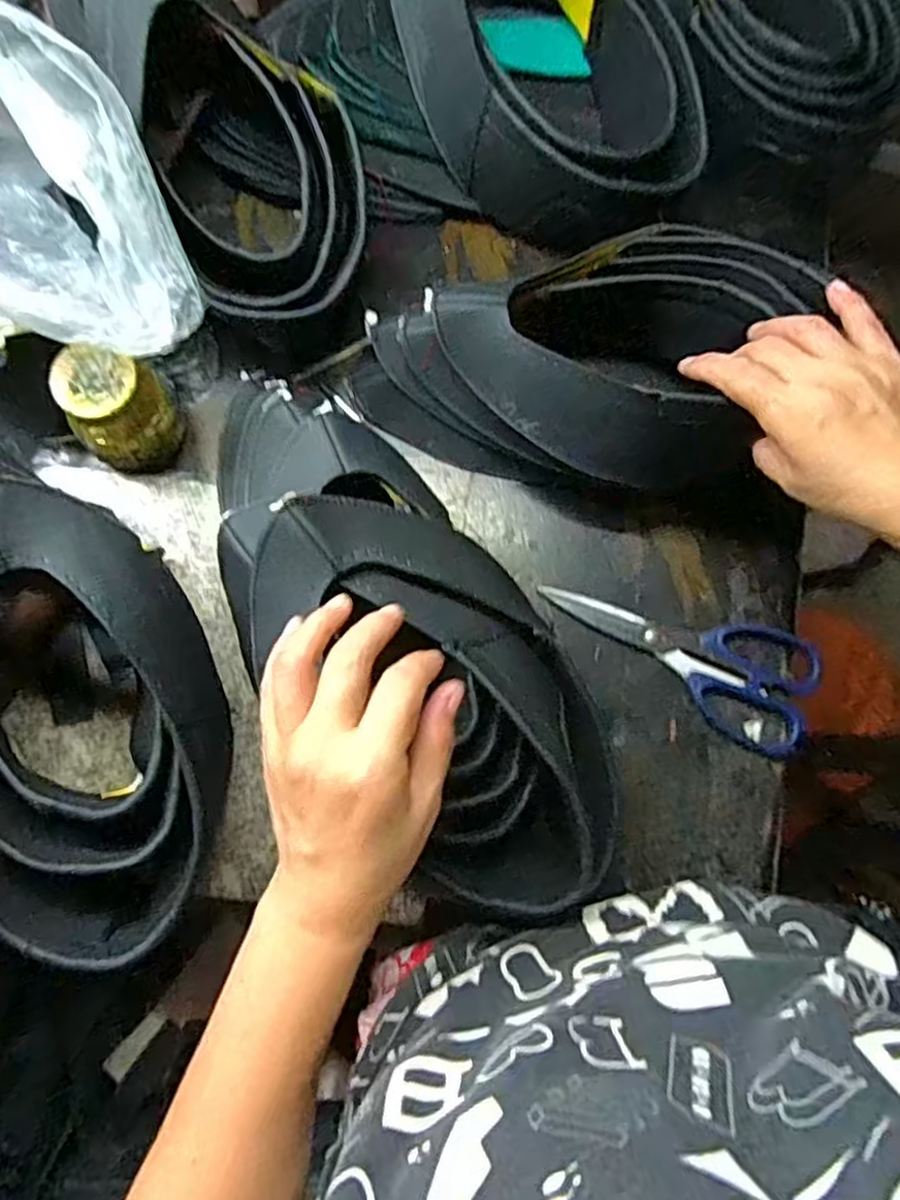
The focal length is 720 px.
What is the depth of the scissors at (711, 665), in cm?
48.7
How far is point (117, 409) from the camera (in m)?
0.45
